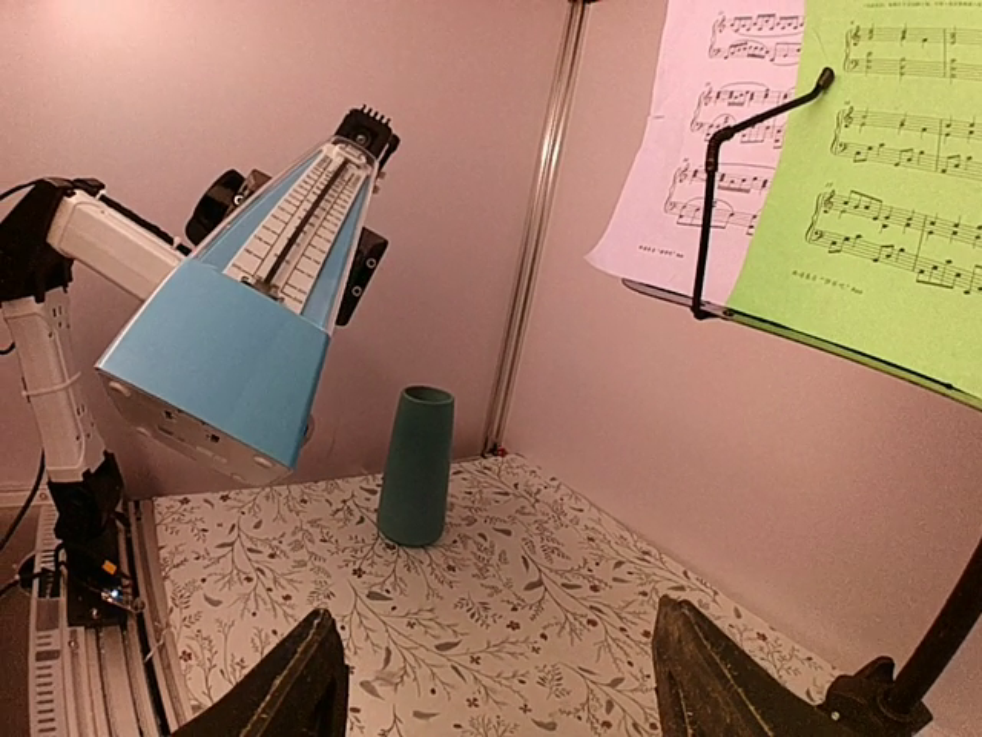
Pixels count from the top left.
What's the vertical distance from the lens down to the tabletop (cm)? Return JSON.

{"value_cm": 45.2}

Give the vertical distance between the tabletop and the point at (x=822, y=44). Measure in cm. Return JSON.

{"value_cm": 57.0}

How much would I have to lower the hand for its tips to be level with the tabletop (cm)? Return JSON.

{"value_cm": 37.8}

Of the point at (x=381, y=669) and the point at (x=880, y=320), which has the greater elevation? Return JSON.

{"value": "point at (x=880, y=320)"}

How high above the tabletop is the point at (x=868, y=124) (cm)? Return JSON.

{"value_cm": 53.0}

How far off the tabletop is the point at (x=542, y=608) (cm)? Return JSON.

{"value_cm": 0.0}

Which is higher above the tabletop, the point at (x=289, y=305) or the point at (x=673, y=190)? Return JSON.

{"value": "point at (x=673, y=190)"}

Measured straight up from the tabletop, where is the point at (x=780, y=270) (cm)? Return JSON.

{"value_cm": 45.9}

